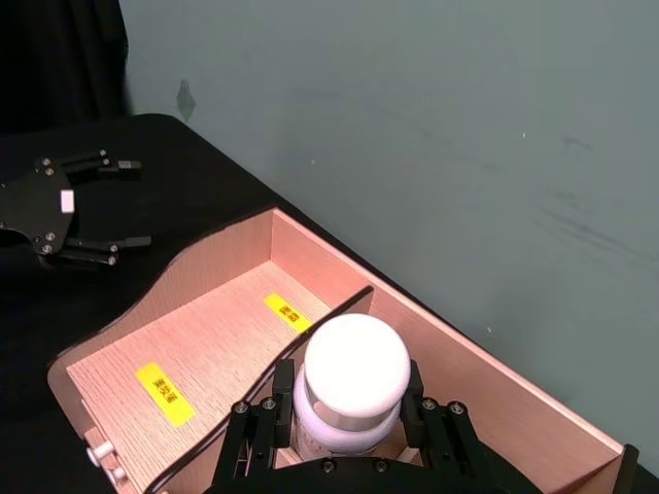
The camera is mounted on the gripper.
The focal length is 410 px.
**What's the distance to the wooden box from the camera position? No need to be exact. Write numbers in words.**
thirty-two centimetres

